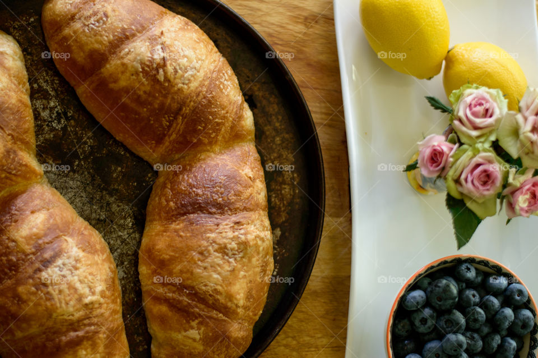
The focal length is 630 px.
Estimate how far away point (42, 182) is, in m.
0.412
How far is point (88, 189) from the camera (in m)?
0.425
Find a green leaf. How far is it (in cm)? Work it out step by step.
Pixel: (462, 220)
Opposite edges: (449, 194), (468, 241)
Size in pixels = √((468 − 449)² + (241 − 194)²) = 51 px
Physical size ≈ 3.2 cm
Distance from the camera = focal length × physical size / size in pixels = 630 × 3.2 / 51 = 39.5 cm
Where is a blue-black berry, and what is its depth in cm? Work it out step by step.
Pixel: (442, 294)
Opposite edges: (430, 285), (455, 304)
Size in pixels = √((455 − 430)² + (304 − 285)²) = 31 px
Physical size ≈ 2.0 cm
Distance from the camera = focal length × physical size / size in pixels = 630 × 2.0 / 31 = 40.6 cm
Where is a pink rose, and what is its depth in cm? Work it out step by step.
Pixel: (478, 114)
Opposite edges: (466, 143), (487, 88)
Size in pixels = √((487 − 466)² + (143 − 88)²) = 59 px
Physical size ≈ 3.5 cm
Distance from the camera = focal length × physical size / size in pixels = 630 × 3.5 / 59 = 37.4 cm
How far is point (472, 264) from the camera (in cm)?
41.6
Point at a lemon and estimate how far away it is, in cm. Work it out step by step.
Pixel: (484, 70)
Opposite edges: (445, 59), (525, 83)
Size in pixels = √((525 − 445)² + (83 − 59)²) = 84 px
Physical size ≈ 5.7 cm
Distance from the camera = focal length × physical size / size in pixels = 630 × 5.7 / 84 = 42.8 cm
